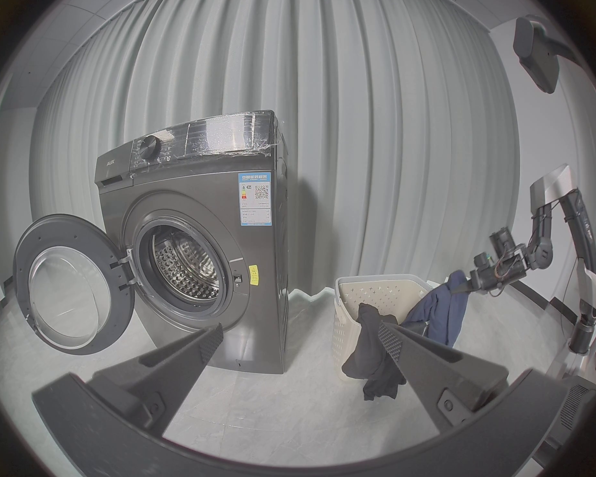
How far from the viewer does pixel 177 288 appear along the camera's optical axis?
509mm

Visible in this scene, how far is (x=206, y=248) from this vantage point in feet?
1.212

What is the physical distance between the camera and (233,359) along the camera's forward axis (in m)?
0.502

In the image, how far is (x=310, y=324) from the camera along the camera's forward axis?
0.826 metres

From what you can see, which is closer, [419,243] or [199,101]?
[199,101]

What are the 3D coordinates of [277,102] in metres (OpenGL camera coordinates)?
(-0.096, 0.659, -0.668)

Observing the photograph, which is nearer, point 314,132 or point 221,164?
point 221,164

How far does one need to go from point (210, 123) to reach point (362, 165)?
74.0 centimetres

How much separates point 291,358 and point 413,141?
4.266ft

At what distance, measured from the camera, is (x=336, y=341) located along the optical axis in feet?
1.852

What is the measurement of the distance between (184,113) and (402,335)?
1.193 metres

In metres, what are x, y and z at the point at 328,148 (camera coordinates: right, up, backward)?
(0.157, 0.462, -0.786)

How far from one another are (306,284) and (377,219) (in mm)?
583

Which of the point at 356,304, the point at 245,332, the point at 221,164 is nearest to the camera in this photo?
the point at 221,164

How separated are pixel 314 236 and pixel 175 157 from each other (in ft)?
2.393

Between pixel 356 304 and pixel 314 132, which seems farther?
pixel 314 132

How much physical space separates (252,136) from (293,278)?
842 millimetres

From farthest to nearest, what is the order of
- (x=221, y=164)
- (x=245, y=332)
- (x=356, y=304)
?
(x=356, y=304) → (x=245, y=332) → (x=221, y=164)

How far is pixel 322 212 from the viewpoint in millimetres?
878

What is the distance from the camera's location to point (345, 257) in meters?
0.991

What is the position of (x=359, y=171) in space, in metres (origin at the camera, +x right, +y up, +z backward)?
(0.322, 0.355, -0.815)

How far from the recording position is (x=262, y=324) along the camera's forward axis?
0.439 m

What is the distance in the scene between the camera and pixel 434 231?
3.015 ft
